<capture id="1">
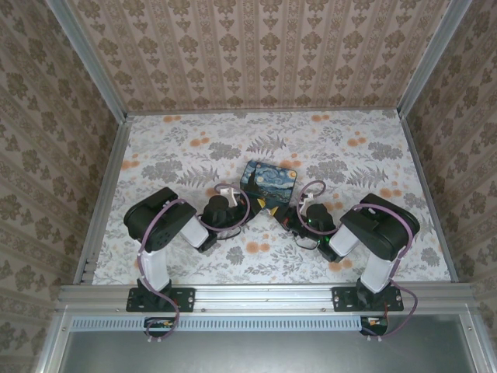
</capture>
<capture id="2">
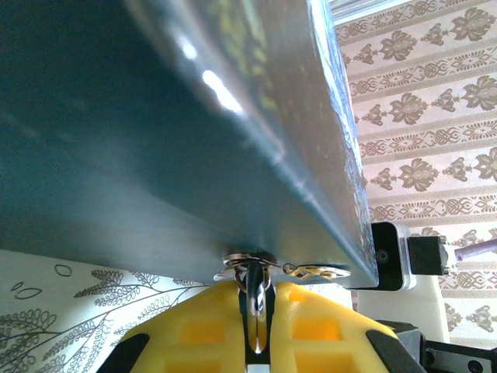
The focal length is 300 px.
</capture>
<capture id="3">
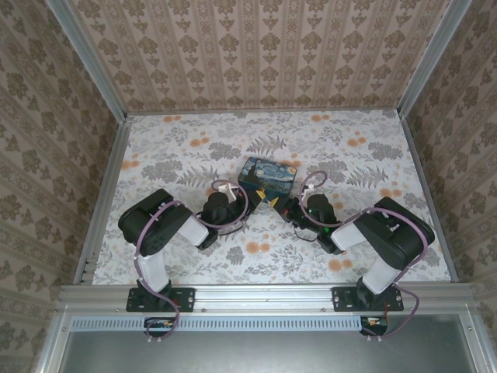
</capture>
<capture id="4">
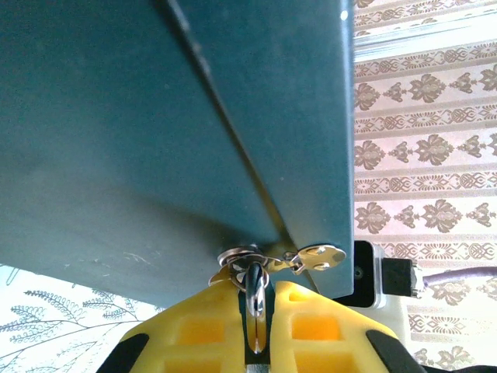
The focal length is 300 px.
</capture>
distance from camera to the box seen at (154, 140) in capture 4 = 43 mm.
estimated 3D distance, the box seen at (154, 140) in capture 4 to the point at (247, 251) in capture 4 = 45 mm.
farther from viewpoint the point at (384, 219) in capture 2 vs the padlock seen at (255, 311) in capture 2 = The point at (384, 219) in capture 2.
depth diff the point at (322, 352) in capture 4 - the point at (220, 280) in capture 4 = -27 mm.
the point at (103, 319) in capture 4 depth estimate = 130 mm.
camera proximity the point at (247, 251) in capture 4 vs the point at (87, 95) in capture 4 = The point at (87, 95) in capture 4.
